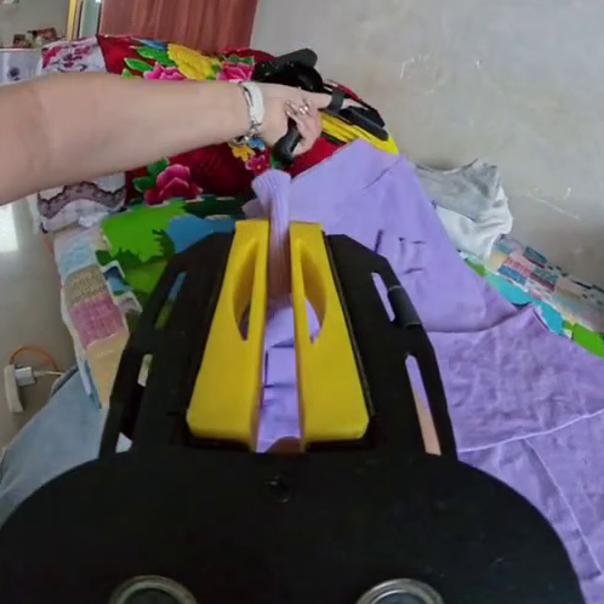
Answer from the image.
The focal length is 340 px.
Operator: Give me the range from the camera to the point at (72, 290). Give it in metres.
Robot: 0.516
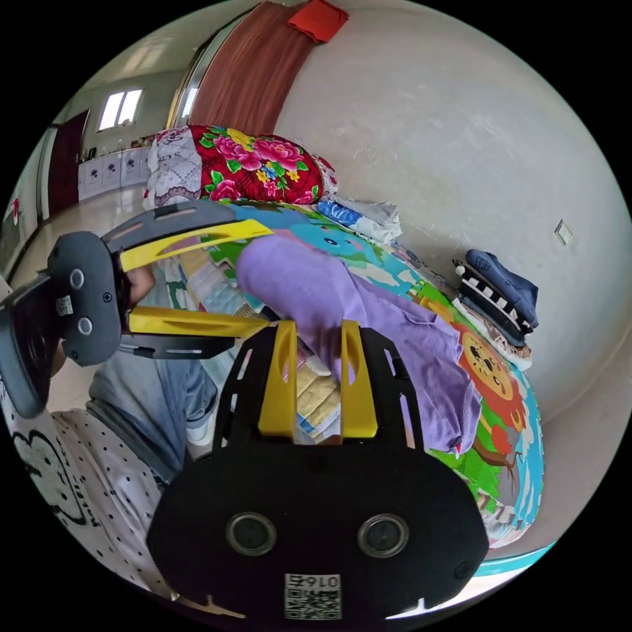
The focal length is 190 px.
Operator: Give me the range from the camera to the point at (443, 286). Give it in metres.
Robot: 0.992
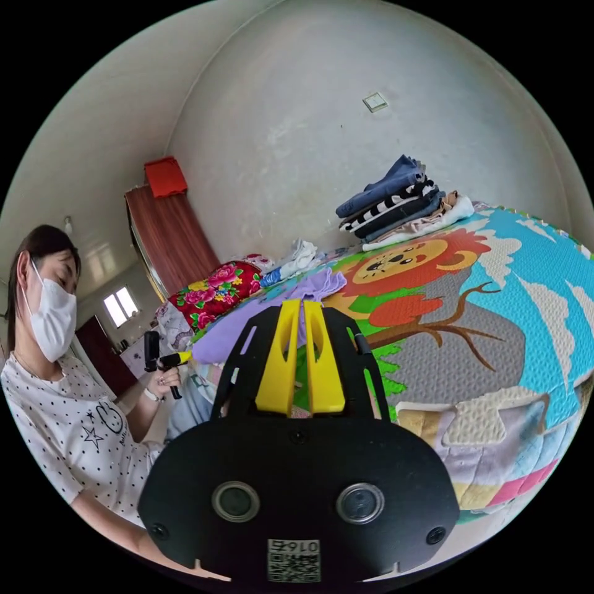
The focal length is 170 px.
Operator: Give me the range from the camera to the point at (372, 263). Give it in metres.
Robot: 0.616
